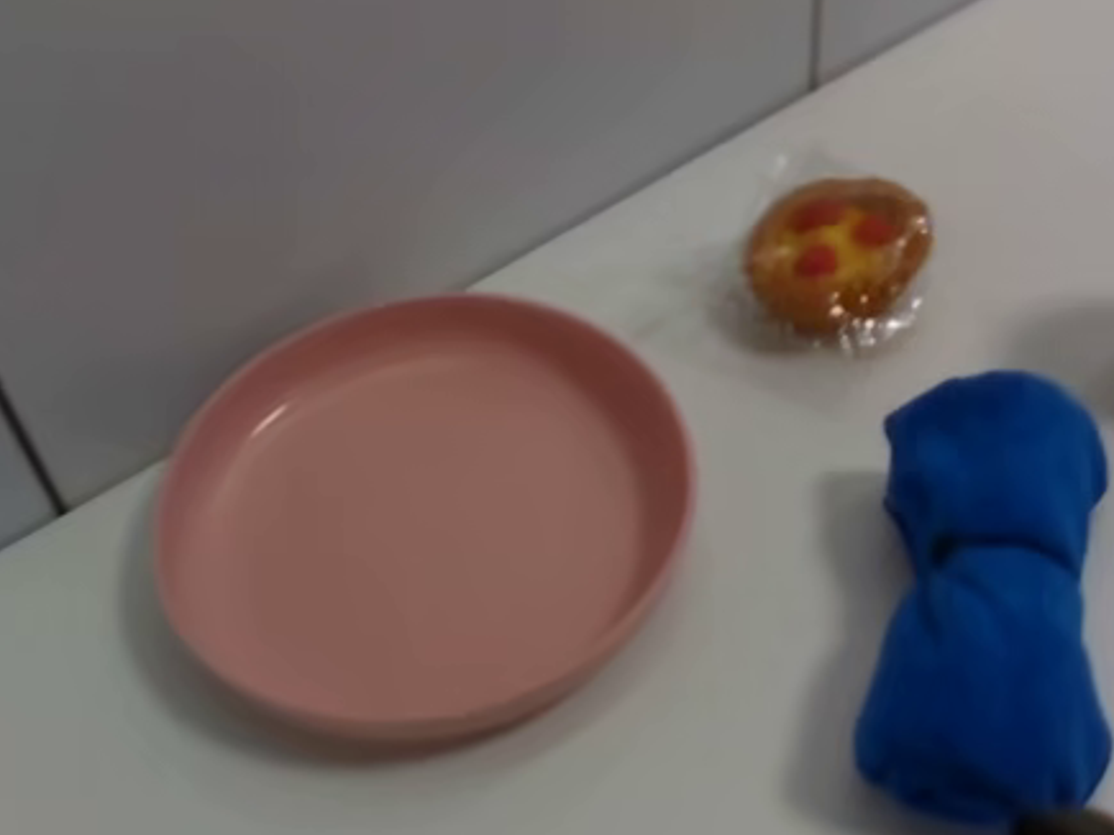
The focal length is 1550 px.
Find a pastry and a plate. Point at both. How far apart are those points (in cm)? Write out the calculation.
Pastry: at (836, 257), depth ≈ 59.8 cm
Plate: at (421, 510), depth ≈ 57.4 cm
Gap in the image plane ≈ 18.6 cm
Depth gap = 59.8 - 57.4 = 2.4 cm
Distance = √(gap in the image plane² + depth gap²) = √(18.6² + 2.4²) = 18.8 cm
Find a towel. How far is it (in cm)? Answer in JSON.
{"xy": [984, 598], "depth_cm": 45.4}
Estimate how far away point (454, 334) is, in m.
0.629
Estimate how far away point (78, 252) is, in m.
0.564
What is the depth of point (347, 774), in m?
0.511
